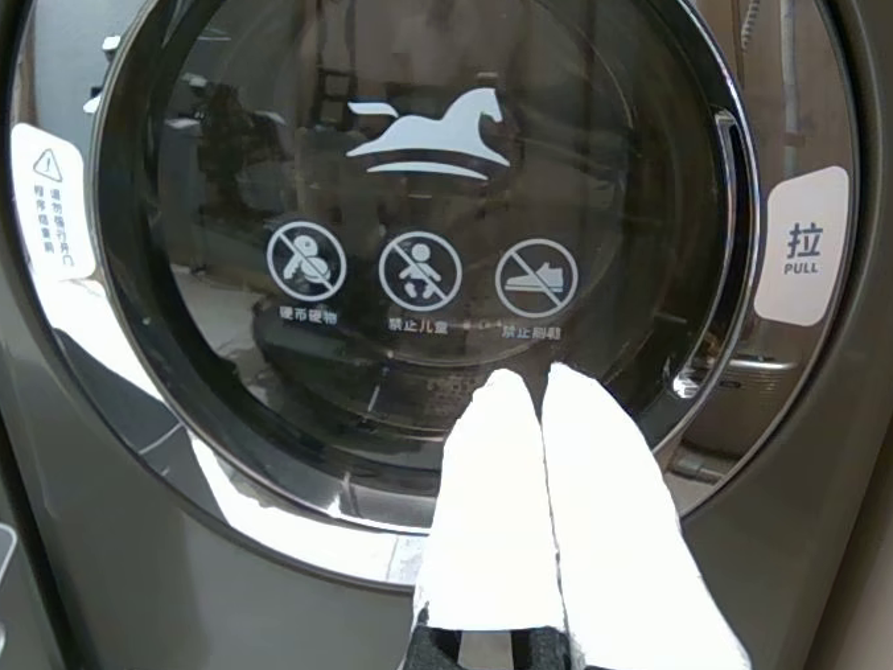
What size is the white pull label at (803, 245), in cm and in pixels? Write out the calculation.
Real size: about 9.4 cm
Endpoints: (793, 324), (813, 172)
Size in pixels = sqrt((813 - 793)^2 + (324 - 172)^2) = 153 px
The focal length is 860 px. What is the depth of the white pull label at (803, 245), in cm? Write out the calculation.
Distance from the camera = focal length * real size / size in pixels = 860 * 9.4 / 153 = 52.8 cm
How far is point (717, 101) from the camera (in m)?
0.491
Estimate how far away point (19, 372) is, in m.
0.637
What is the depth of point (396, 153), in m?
0.523
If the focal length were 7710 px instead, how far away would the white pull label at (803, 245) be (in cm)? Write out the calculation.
Distance from the camera = focal length * real size / size in pixels = 7710 * 9.4 / 153 = 473.7 cm
